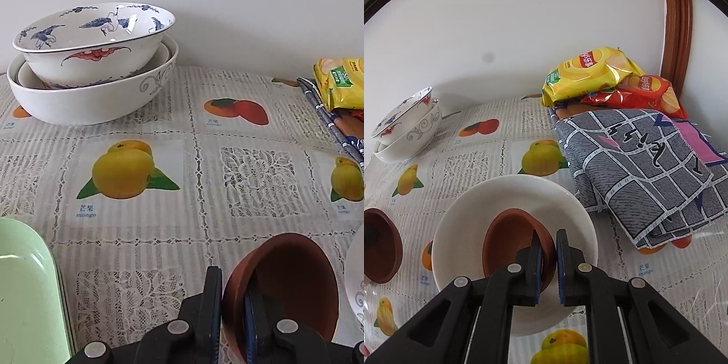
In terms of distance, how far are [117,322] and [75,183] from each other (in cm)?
12.2

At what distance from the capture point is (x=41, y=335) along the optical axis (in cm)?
13.3

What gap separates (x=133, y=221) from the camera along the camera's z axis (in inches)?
8.23

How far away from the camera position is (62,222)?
0.201 metres

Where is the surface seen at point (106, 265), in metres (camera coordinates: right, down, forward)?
(-0.057, 0.059, 0.184)

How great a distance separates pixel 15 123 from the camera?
0.890 feet

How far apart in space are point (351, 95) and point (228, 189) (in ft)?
0.804

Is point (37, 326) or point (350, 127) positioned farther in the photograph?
point (350, 127)

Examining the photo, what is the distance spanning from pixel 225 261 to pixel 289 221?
7.5cm

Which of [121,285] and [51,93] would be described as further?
[51,93]

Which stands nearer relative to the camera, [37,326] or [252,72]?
[37,326]

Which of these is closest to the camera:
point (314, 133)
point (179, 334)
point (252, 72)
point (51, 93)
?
point (179, 334)

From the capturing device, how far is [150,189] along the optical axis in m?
0.231

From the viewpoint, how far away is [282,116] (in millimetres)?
336

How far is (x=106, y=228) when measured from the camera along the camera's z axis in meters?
0.202

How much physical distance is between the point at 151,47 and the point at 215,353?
10.12 inches

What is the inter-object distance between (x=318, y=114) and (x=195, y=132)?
0.689ft

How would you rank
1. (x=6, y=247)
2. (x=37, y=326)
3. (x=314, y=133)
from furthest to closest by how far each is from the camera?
(x=314, y=133) > (x=6, y=247) > (x=37, y=326)

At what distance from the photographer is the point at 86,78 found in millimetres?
223

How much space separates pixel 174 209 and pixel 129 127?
0.364 ft

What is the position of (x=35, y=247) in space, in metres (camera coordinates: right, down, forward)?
(-0.097, 0.039, 0.152)

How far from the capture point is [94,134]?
0.269 meters

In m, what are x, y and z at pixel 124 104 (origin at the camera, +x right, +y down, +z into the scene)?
(-0.055, -0.073, 0.243)
